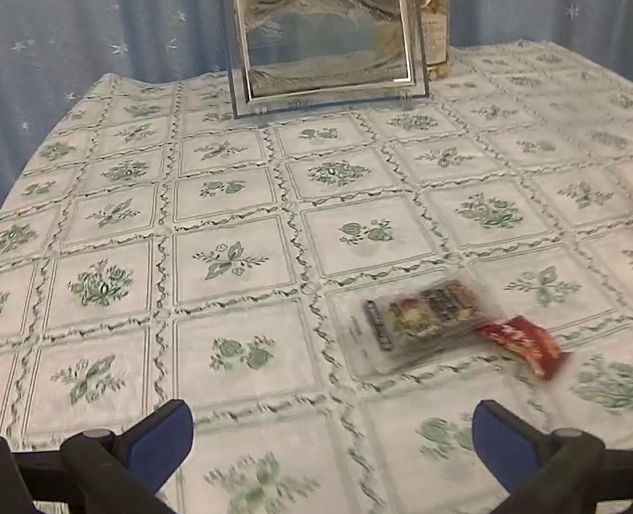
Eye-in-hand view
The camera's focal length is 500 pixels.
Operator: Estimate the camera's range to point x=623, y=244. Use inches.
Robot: ~13.2in.
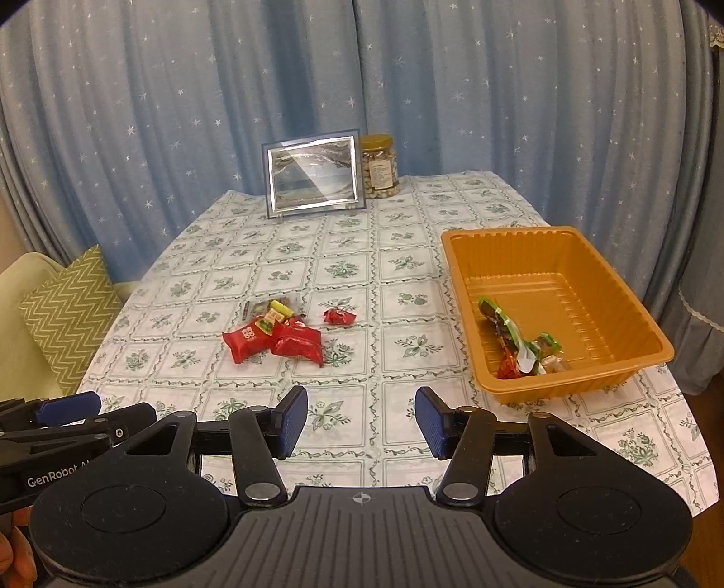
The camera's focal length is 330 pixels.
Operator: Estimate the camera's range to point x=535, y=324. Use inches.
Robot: ~14.8in.
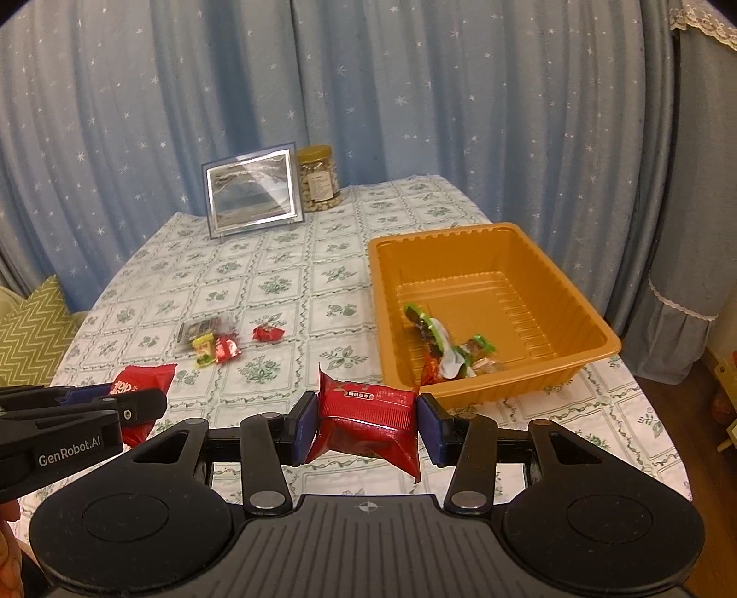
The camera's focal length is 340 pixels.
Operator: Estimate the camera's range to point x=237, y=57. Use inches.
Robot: ~26.4in.
